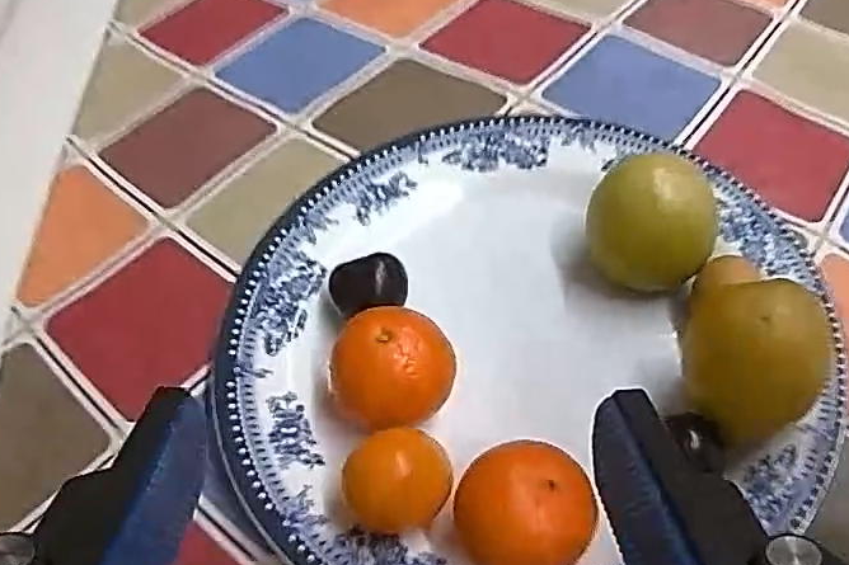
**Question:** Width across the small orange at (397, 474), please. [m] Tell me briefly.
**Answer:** A grasp on the small orange at (397, 474) requires a jaw opening of about 0.031 meters.

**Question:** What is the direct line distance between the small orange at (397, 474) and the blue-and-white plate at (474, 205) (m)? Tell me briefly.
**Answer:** Between the small orange at (397, 474) and the blue-and-white plate at (474, 205), the distance is 0.133 meters.

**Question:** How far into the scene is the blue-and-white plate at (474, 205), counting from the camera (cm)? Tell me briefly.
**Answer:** The camera sees the blue-and-white plate at (474, 205) at a depth of 31.5 centimeters.

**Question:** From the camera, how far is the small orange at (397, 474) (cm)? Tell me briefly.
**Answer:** The small orange at (397, 474) appears at a camera distance of 21.1 centimeters.

